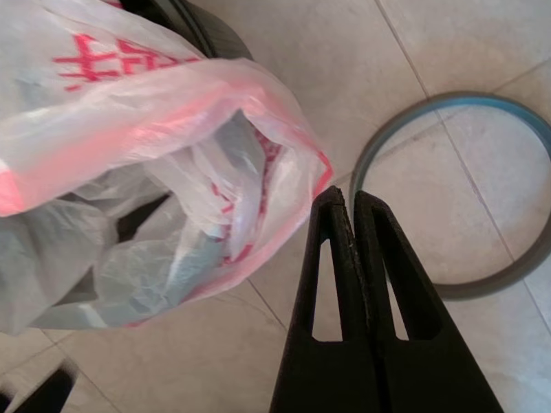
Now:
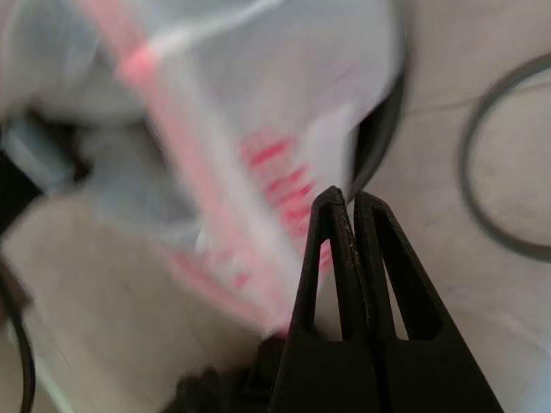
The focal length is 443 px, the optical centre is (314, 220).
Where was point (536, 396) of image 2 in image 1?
out of view
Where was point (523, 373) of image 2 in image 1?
[502, 406]
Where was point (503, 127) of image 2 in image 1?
[384, 190]
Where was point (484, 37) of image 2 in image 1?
[334, 120]
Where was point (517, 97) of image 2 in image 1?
[385, 161]
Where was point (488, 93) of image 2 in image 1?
[357, 165]
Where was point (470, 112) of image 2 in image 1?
[349, 186]
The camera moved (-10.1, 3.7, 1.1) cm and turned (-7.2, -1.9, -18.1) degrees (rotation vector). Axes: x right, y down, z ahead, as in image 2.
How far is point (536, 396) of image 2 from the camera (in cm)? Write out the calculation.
Same point in image 1: out of view, so can't triangulate
Depth by eye ~ 66.1 cm
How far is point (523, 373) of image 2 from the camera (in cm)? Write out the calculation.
Same point in image 1: (502, 406)
Lens distortion: small
With the camera's turn undone = (502, 406) rotated by (7.2, 1.9, 18.1) degrees = (453, 395)
Disparity in x = 453 - 523 = -70 px
Pixels from centre = 453 - 314 = 139 px
Depth = (focal length * move right - pixels from centre * move ahead) / disparity = (443 * (-10.1) - 139 * 1.1) / (-70) = (-4474.3 - 152.9) / (-70) = -4627.2 / (-70) = 66.1 cm
